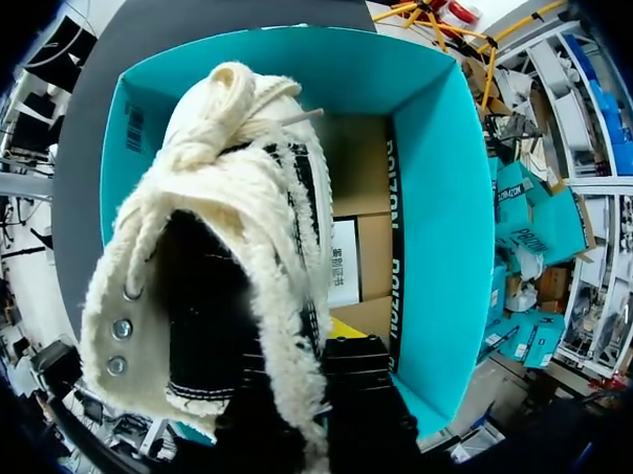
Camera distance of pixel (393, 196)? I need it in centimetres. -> 26.6 cm
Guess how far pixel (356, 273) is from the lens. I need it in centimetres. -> 27.9 cm
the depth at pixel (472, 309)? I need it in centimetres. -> 15.5 cm
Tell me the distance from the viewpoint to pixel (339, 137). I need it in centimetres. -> 26.0 cm
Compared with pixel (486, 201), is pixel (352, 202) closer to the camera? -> No
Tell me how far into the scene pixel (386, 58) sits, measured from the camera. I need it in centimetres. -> 13.6 cm
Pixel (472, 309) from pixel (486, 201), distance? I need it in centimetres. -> 9.6 cm
